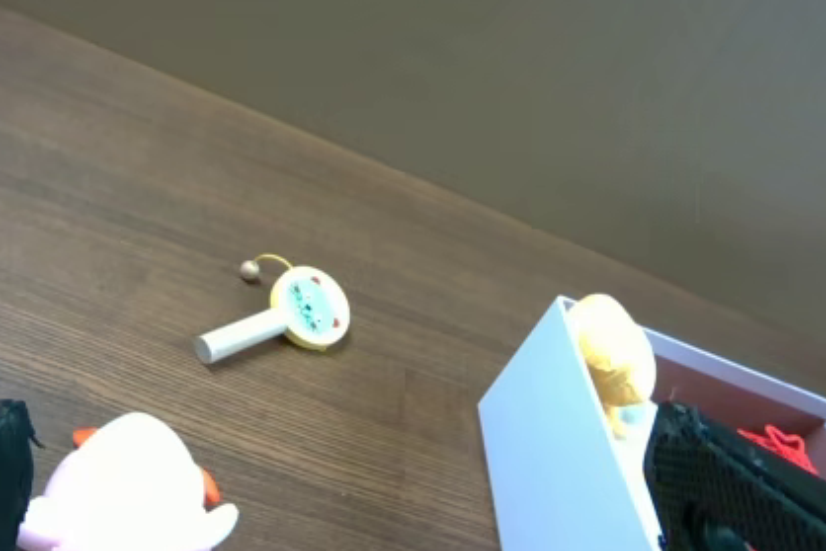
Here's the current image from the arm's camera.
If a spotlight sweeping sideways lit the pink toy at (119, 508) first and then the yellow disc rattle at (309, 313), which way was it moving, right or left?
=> right
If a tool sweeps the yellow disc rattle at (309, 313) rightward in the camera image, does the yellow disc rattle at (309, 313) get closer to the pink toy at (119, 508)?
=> no
